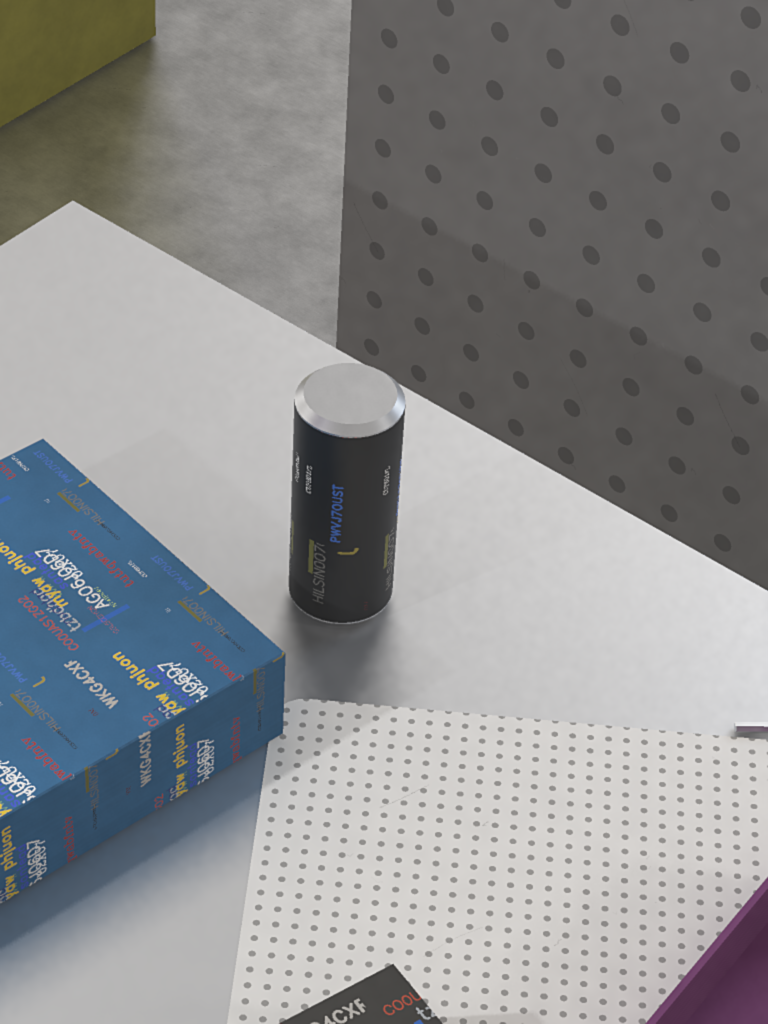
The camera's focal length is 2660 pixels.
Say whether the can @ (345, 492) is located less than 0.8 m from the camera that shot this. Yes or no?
no
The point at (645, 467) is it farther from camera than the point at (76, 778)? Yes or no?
yes
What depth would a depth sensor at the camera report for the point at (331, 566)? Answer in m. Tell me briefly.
I'd say 1.31 m.
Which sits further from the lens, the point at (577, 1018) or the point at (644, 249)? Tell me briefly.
It's the point at (644, 249).
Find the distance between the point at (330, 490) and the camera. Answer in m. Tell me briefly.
The camera is 1.28 m from the point at (330, 490).
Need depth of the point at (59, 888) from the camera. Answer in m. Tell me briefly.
Its depth is about 1.21 m.
